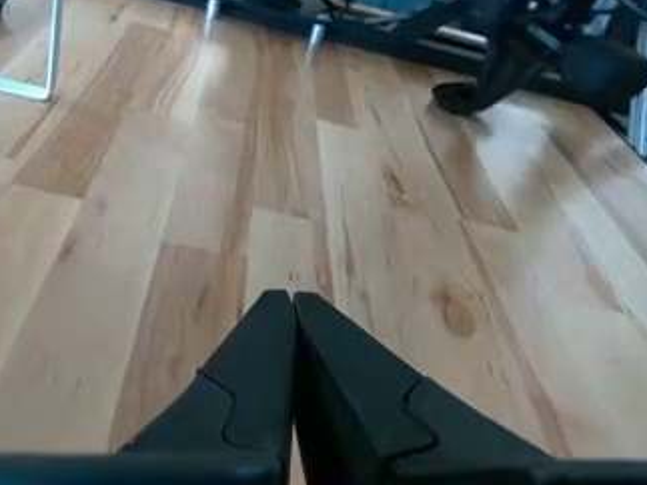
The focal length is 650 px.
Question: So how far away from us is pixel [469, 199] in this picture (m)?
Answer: 0.472

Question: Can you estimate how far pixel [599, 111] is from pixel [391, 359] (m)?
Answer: 0.735

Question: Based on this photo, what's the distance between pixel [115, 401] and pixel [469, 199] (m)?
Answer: 0.307

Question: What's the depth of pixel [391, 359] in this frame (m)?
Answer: 0.082

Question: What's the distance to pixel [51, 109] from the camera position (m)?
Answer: 0.402

